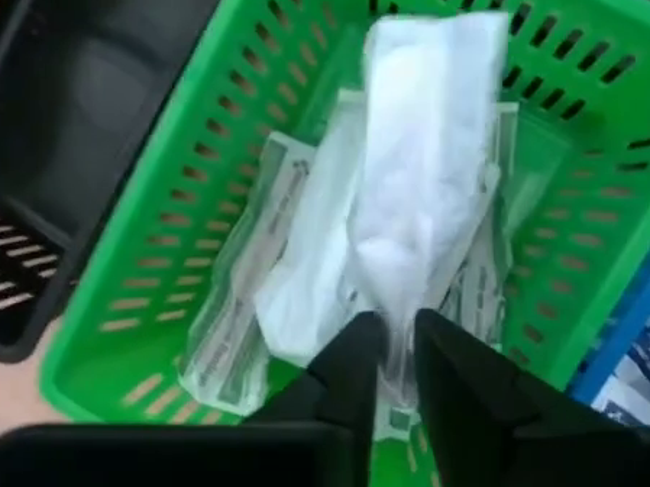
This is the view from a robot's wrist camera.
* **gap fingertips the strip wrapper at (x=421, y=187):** 33 mm
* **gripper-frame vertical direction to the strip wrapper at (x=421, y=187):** up
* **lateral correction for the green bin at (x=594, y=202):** right
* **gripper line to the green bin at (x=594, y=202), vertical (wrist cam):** up by 23 mm
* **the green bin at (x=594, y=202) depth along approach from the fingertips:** 28 mm
